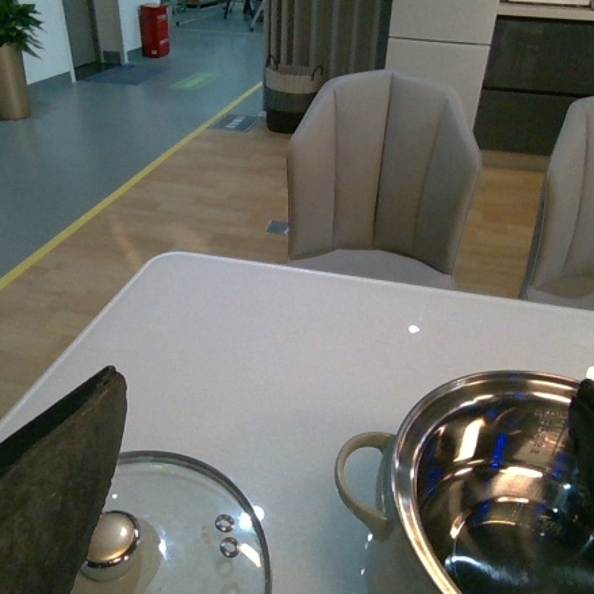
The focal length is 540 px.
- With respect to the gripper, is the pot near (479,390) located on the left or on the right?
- right
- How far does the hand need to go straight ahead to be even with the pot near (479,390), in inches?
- about 9.5 in
